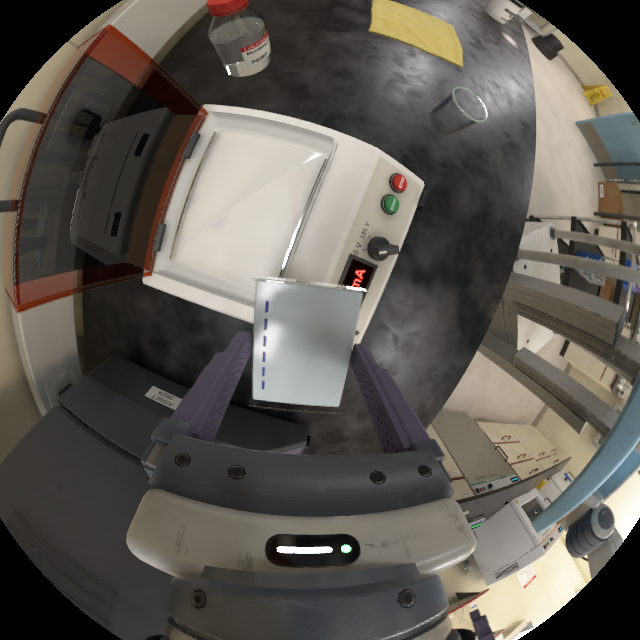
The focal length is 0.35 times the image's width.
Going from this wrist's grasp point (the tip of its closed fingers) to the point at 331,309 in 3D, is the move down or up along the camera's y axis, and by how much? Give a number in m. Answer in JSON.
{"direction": "up", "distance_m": 0.028}

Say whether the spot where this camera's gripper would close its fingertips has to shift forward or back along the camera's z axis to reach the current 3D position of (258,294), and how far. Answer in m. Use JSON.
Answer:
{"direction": "back", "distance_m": 0.022}

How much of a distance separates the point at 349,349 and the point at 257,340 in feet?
0.22

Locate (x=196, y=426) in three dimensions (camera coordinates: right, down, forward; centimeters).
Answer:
(-4.5, 3.9, 6.8)

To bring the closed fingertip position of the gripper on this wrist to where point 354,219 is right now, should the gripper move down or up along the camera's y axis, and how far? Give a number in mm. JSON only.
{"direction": "up", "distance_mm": 117}

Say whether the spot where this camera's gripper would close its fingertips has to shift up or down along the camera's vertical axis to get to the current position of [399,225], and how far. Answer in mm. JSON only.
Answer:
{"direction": "up", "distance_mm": 122}

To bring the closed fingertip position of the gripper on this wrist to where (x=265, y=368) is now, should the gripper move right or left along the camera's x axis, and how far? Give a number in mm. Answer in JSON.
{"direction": "left", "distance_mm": 27}

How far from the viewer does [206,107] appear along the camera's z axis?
14.4 cm

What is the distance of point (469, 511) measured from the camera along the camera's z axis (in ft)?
2.20

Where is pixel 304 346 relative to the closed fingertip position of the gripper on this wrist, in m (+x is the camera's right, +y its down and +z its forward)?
(0.002, -0.002, -0.008)

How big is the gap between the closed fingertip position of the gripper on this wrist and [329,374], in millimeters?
28

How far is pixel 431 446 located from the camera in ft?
0.23

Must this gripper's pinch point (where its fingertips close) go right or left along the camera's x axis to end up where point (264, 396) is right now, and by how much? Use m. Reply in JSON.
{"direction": "left", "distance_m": 0.031}

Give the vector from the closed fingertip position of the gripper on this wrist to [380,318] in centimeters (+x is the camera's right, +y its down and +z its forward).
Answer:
(9.5, -2.3, 13.1)

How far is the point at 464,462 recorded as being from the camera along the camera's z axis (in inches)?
37.27

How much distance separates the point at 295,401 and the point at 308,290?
8.9 cm

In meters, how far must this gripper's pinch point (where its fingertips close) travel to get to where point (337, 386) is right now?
0.04

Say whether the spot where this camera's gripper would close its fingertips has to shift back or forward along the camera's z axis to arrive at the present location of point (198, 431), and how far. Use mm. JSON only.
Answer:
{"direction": "back", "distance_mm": 100}

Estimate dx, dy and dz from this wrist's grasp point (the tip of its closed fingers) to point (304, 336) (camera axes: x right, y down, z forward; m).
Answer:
(0.003, -0.010, -0.010)

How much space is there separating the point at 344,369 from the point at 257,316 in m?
0.07
